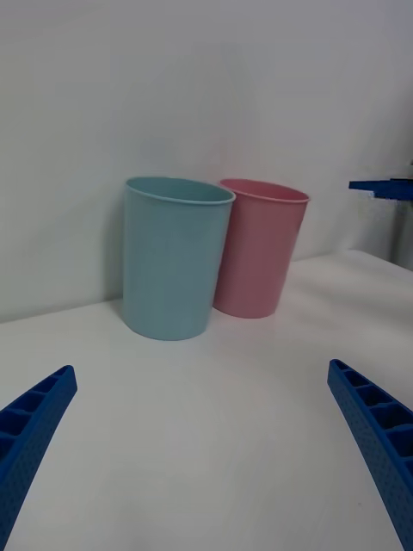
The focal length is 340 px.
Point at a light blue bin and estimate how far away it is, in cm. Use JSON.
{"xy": [174, 244], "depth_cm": 44.5}
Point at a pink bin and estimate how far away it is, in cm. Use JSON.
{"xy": [262, 230], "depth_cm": 53.3}
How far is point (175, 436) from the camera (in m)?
0.350
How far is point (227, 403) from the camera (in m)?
0.402
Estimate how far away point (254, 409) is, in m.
0.398
